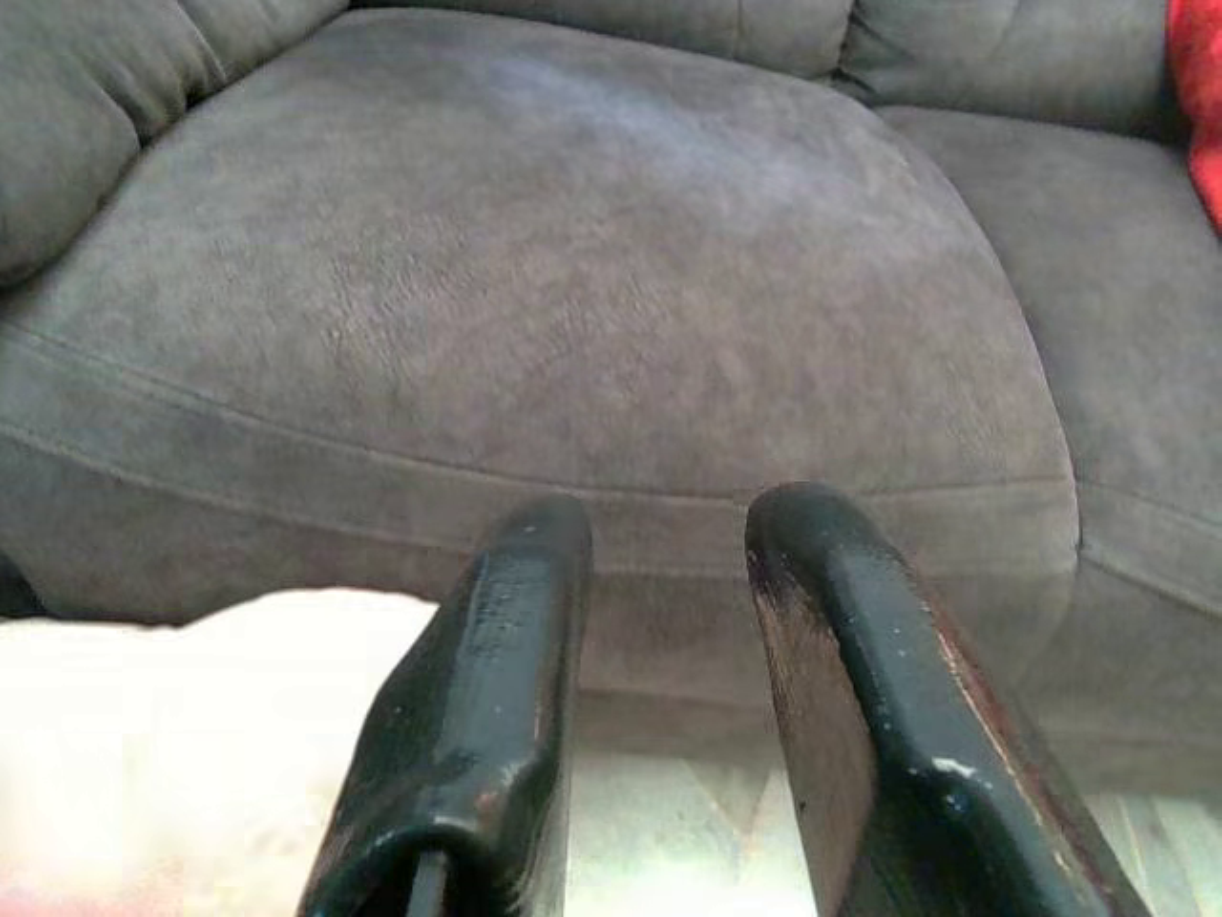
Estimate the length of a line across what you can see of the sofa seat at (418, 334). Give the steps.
True size ≈ 46.8 cm
Edge pixels: (26, 281), (1058, 421)
Size in the image = √((1058 − 26)² + (421 − 281)²) = 1041 px
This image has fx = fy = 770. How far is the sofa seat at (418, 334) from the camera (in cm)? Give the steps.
Depth = focal length × true size / size in the image = 770 × 46.8 / 1041 = 34.6 cm
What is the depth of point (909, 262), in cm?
40.6
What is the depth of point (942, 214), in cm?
46.3
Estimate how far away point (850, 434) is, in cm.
34.9
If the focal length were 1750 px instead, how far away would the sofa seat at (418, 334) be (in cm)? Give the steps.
Depth = focal length × true size / size in the image = 1750 × 46.8 / 1041 = 78.7 cm
